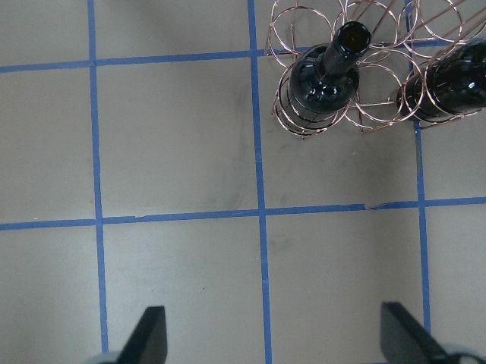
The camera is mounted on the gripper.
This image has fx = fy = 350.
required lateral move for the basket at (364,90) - Right
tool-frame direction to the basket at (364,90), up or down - Up
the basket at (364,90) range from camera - 52 centimeters
